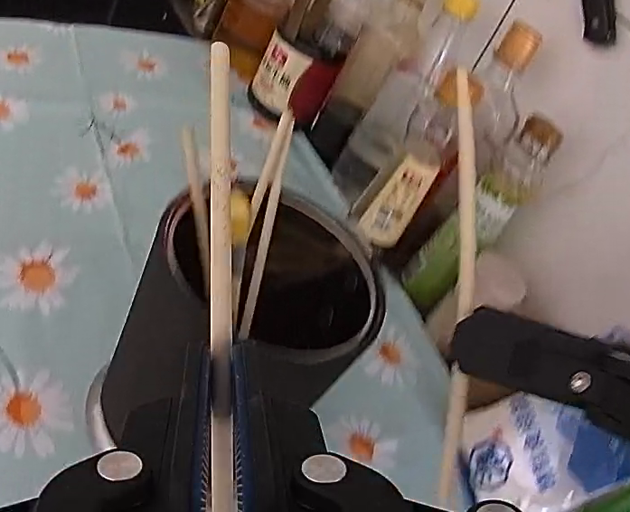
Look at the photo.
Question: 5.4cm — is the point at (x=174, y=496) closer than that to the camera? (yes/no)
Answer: no

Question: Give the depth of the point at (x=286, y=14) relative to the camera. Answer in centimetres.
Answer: The depth is 57.9cm.

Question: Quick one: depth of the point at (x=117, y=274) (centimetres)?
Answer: About 39.7cm from the camera.

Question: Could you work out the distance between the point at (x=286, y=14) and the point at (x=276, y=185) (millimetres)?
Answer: It comes to 387mm.

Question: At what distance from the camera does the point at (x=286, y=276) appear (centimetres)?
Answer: It's about 29.9cm away.

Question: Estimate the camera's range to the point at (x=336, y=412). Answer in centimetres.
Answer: Maybe 40.2cm.

